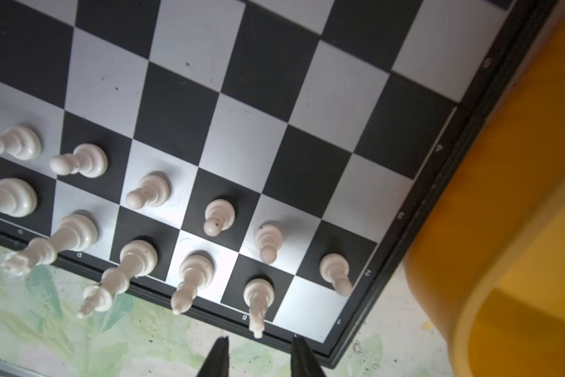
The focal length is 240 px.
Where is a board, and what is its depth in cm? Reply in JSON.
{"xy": [331, 119], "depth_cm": 11.5}
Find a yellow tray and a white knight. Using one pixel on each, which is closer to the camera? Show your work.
Yellow tray: at (532, 211), depth ≈ 8.1 cm
White knight: at (257, 295), depth ≈ 12.9 cm
Comparison: 8.1 < 12.9
Closer to the camera: yellow tray
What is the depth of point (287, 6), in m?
0.103
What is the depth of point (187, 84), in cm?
11.3
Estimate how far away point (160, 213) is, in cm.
13.2
